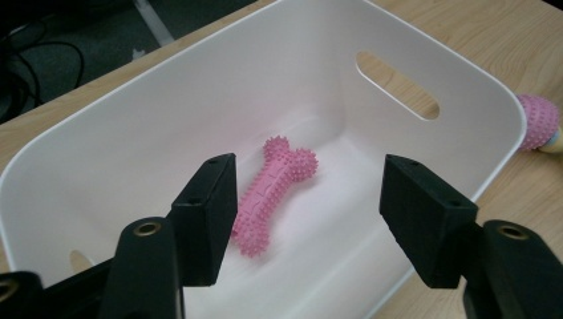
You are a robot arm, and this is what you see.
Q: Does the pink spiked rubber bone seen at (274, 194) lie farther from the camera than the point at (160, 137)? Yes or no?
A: Yes.
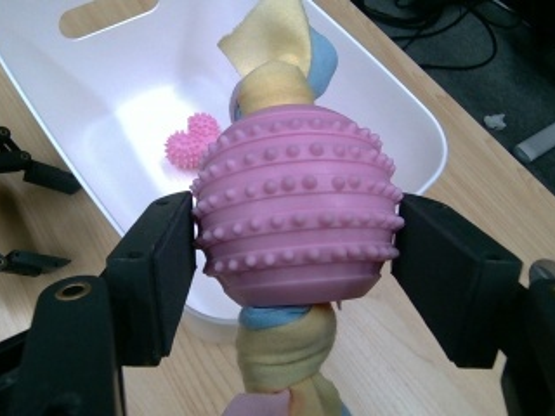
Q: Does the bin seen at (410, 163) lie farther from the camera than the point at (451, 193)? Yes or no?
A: No.
